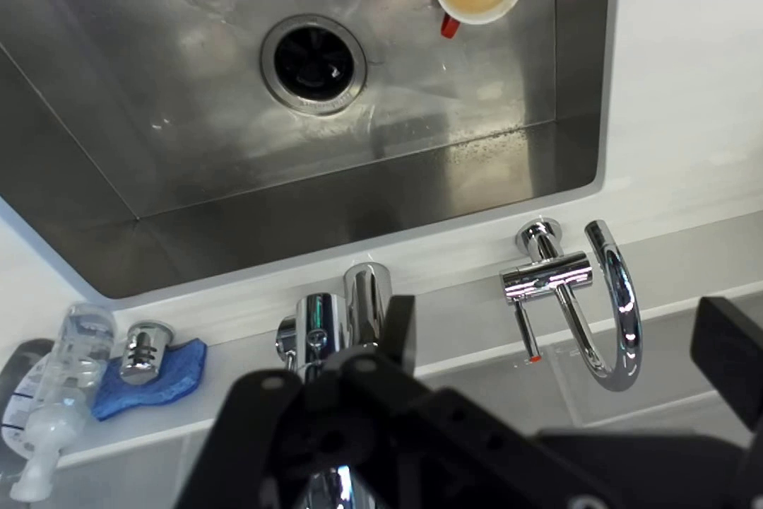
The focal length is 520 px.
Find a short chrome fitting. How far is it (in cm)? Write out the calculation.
Position in the image: (145, 353)
Edge pixels: (132, 384), (154, 322)
Size in pixels = sqrt((154 - 132)^2 + (384 - 322)^2) = 66 px
Physical size: about 6.9 cm
Distance from the camera = focal length * physical size / size in pixels = 520 * 6.9 / 66 = 54.4 cm
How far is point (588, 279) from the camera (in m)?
0.547
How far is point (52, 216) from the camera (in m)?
0.518
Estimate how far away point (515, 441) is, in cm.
8.5
